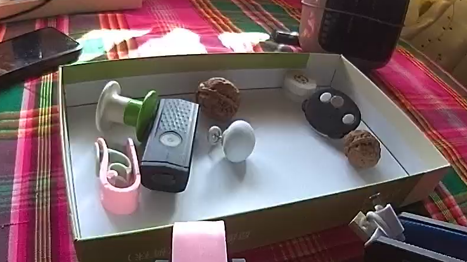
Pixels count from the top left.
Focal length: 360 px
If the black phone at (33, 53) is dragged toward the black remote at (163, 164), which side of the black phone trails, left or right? left
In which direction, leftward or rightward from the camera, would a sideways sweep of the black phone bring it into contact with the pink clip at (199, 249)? rightward
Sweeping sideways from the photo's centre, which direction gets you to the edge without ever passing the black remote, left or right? right
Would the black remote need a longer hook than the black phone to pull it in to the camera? no
